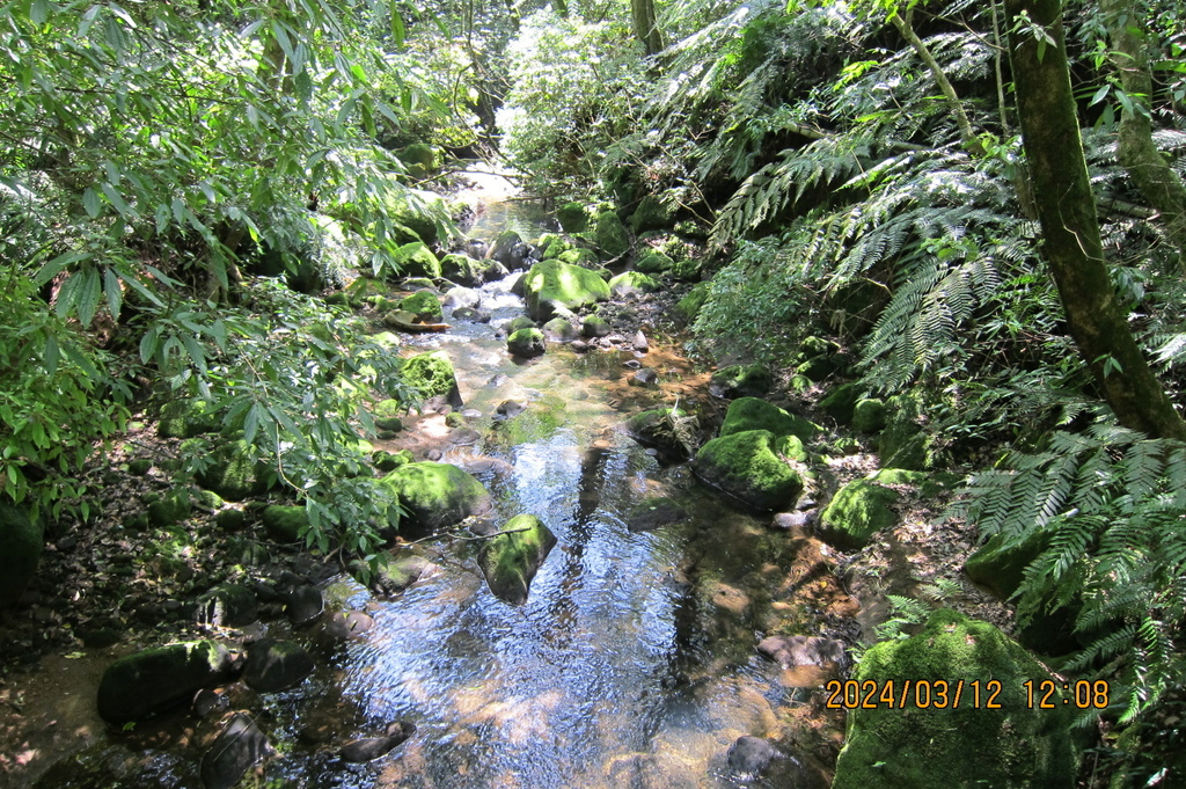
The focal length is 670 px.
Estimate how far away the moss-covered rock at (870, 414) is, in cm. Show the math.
Endpoints: (868, 397), (868, 434)
True size ≈ 30.3 cm
Size in pixels = 434 − 397 = 37 px
Depth = focal length × true size / size in pixels = 670 × 30.3 / 37 = 548.7 cm
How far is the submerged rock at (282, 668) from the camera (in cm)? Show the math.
Endpoints: (244, 665), (313, 665)
True size ≈ 34.9 cm
Size in pixels = 313 − 244 = 69 px
Depth = focal length × true size / size in pixels = 670 × 34.9 / 69 = 338.9 cm
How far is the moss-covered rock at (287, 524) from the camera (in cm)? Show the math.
Endpoints: (263, 523), (308, 523)
True size ≈ 29.0 cm
Size in pixels = 308 − 263 = 45 px
Depth = focal length × true size / size in pixels = 670 × 29.0 / 45 = 431.8 cm
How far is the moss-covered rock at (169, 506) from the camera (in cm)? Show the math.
Endpoints: (147, 506), (191, 506)
True size ≈ 26.2 cm
Size in pixels = 191 − 147 = 44 px
Depth = focal length × true size / size in pixels = 670 × 26.2 / 44 = 399.0 cm
